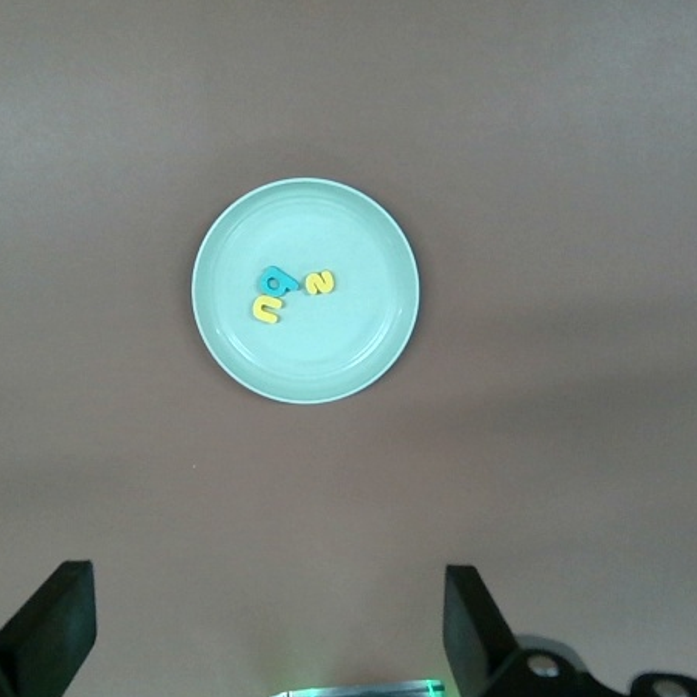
Depth aside, aligning with the blue plate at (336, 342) needs a move of 1.3 inches to the right and 1.2 inches up.
In the pointing direction, the distance still to close between the jaws and the blue plate is 15.6 inches.
